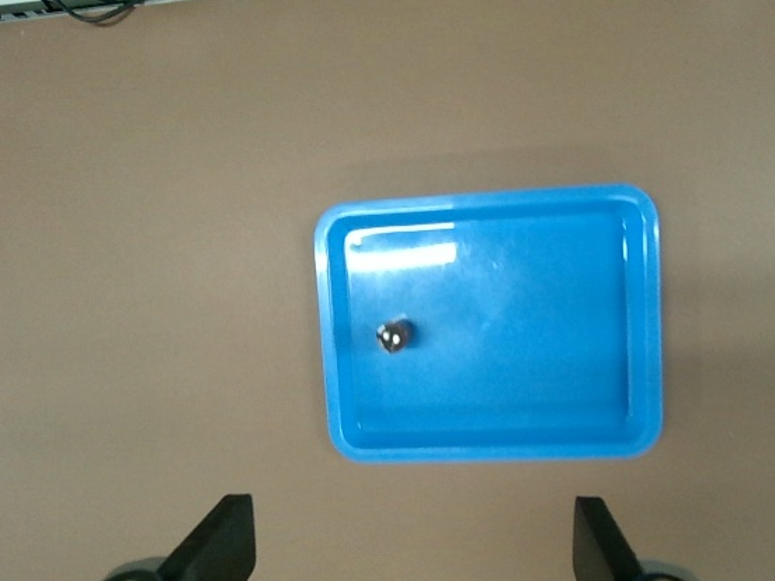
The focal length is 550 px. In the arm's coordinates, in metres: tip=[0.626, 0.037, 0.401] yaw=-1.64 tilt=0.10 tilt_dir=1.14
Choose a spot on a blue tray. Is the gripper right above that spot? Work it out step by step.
Blue tray: pixel (487, 446)
Going straight down, the gripper lands at: (475, 360)
Error right in the picture ≈ 0.012 m
Error up in the picture ≈ -0.085 m
Picture right, in the arm's axes = (cos(yaw), sin(yaw)) = (cos(-1.64), sin(-1.64)) = (-0.069, -0.998)
Picture up, in the arm's axes = (-sin(yaw), cos(yaw)) = (0.998, -0.069)
Move = error right × picture right + error up × picture up = 0.012 × (-0.069, -0.998) + (-0.085) × (0.998, -0.069) = (-0.086, -0.006) m
Goal = tip + move = (0.626, 0.037) + (-0.086, -0.006) = (0.540, 0.031) m
Distance to move = √((-0.086)² + (-0.006)²) = 0.086 m
Lined up (within 0.02 m)? 0.086 ≥ 0.02, so no
